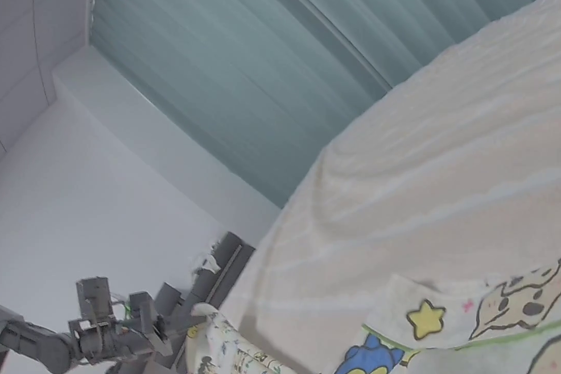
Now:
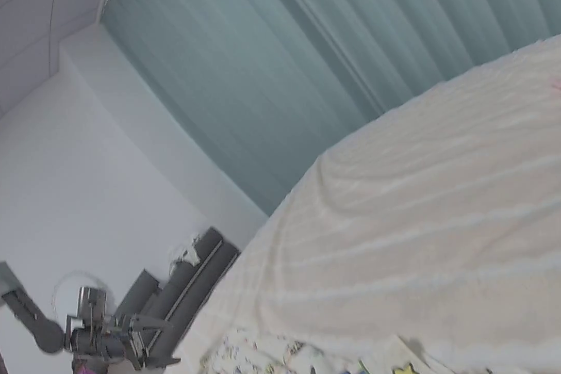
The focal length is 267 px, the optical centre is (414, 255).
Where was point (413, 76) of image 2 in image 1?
[421, 46]
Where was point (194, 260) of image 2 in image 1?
[214, 268]
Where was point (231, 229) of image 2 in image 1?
[248, 232]
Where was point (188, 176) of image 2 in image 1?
[199, 183]
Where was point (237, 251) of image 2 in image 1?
[258, 254]
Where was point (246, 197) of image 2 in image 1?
[262, 198]
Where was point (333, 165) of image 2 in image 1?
[335, 158]
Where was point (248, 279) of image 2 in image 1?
[238, 311]
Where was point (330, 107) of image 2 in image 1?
[334, 92]
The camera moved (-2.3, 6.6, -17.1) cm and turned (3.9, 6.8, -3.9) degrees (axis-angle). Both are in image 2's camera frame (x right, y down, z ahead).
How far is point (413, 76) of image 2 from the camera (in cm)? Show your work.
In image 1: (421, 46)
Lens distortion: too large to triangulate
Depth by eye ≈ 126.3 cm
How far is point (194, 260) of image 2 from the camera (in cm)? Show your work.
In image 1: (214, 268)
Lens distortion: too large to triangulate
Depth by eye ≈ 180.4 cm
